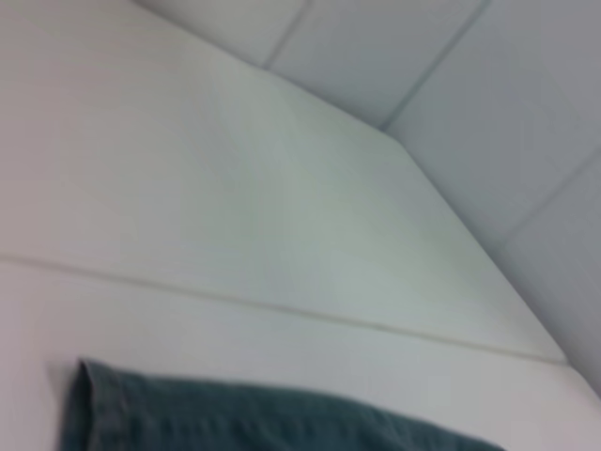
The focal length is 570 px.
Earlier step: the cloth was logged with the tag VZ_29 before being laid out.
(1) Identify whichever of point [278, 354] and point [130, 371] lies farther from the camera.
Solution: point [278, 354]
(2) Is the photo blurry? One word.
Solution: Yes
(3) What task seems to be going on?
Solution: It looks like a piece of cloth is being handled or folded, though no gripper is visible.
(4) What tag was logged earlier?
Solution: The tag logged was VZ_29.
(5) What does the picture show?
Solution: A blurry close view of a piece of dark teal fabric on a white surface, with pale grey panels beyond it.
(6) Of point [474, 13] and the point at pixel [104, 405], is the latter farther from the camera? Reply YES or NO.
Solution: NO
